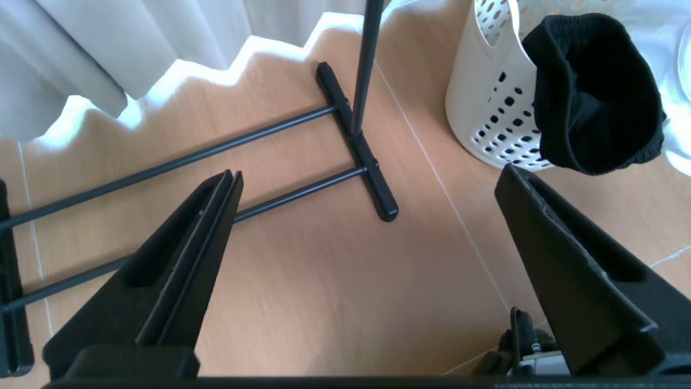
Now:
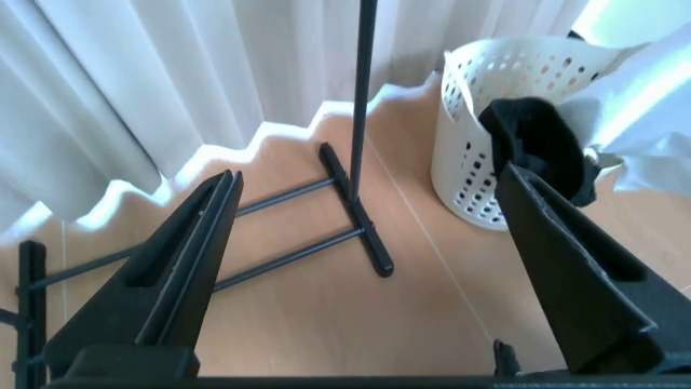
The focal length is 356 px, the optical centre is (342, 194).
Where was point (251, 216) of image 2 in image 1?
[238, 150]
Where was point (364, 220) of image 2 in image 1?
[367, 158]
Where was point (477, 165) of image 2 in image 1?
[509, 102]
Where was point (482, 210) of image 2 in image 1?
[503, 151]
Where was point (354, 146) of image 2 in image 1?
[361, 72]
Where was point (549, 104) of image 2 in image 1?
[616, 23]
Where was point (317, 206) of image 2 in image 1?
[314, 140]
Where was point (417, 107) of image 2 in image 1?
[435, 20]
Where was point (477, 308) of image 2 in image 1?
[486, 257]
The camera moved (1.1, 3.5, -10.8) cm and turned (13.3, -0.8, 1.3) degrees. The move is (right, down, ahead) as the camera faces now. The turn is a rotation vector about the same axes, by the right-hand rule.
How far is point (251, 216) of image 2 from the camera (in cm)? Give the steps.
Match in image 1: (238, 150)
Lens distortion: small
With the camera's turn undone = (238, 150) rotated by (-13.3, 0.8, -1.3) degrees = (243, 235)
Shift in y = 235 − 216 = 19 px
Pixels from centre = 235 − 194 = 41 px
Depth = (focal length × move down − pixels from centre × move ahead) / shift = (356 × 3.5 − 41 × (-10.8)) / 19 = (1246 − (-442.8)) / 19 = 1688.8 / 19 = 88.9 cm
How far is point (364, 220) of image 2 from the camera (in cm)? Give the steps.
Match in image 1: (367, 158)
Lens distortion: small
With the camera's turn undone = (367, 158) rotated by (-13.3, 0.8, -1.3) degrees = (372, 240)
Shift in y = 240 − 220 = 20 px
Pixels from centre = 240 − 194 = 46 px
Depth = (focal length × move down − pixels from centre × move ahead) / shift = (356 × 3.5 − 46 × (-10.8)) / 20 = (1246 − (-496.8)) / 20 = 1742.8 / 20 = 87.1 cm
